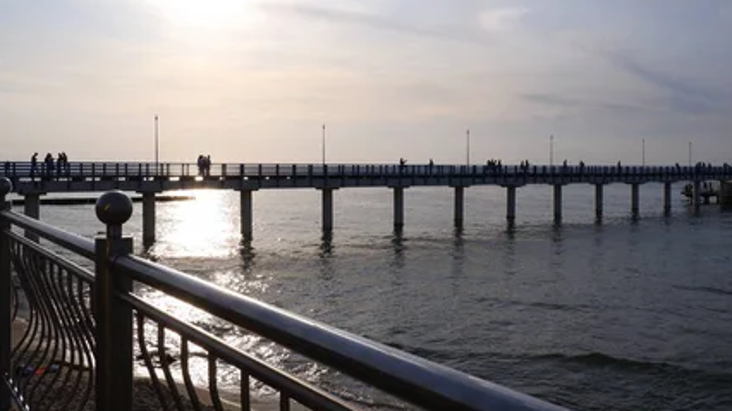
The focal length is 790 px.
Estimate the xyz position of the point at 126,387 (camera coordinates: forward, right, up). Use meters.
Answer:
(2.79, -0.85, -0.64)

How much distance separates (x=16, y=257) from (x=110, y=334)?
2293mm

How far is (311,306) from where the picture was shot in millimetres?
24483

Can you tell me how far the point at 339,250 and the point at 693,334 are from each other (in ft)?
78.7

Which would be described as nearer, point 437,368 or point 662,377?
point 437,368

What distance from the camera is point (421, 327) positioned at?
826 inches

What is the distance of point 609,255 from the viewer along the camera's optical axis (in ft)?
136

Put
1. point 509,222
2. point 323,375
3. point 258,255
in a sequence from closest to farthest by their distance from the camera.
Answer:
point 323,375 < point 258,255 < point 509,222

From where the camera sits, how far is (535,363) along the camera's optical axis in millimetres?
17042

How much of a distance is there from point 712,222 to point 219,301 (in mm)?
71664

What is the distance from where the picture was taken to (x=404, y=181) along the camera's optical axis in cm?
5771

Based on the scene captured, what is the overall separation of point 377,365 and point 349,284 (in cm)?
2844

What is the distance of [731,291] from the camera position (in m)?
29.1

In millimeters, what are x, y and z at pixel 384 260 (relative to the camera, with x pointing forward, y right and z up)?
(38067, 866, -2645)

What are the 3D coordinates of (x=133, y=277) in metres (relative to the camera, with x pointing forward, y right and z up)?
(2.65, -0.78, -0.24)

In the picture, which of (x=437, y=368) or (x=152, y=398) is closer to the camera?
(x=437, y=368)

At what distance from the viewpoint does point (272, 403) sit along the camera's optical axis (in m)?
12.5

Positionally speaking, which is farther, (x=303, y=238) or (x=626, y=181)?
(x=626, y=181)

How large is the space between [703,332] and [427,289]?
32.5 feet

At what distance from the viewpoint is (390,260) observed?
125 ft

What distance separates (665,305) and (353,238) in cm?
2717

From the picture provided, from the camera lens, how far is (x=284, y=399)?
172cm

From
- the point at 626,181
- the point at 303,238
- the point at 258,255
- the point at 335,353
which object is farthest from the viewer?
the point at 626,181
